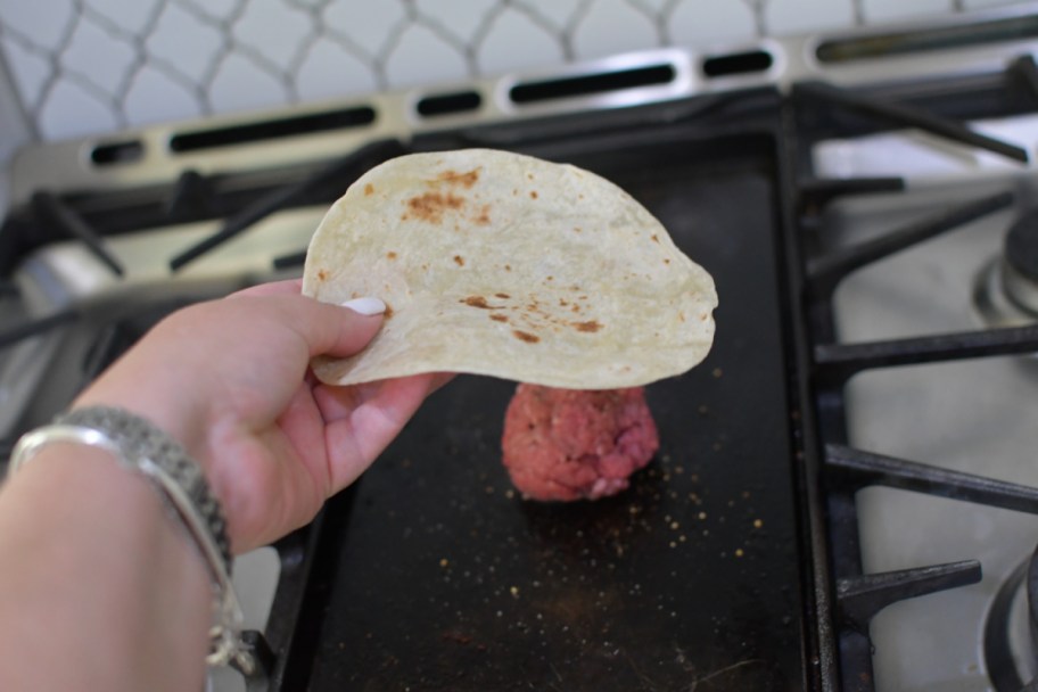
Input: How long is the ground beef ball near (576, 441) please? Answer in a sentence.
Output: It's 0.060 metres long.
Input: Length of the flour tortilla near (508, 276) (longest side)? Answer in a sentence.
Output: It's 0.152 metres long.
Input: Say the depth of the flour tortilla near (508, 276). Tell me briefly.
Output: Close to 0.608 metres.
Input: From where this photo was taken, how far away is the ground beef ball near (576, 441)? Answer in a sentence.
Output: It's 0.630 metres away.
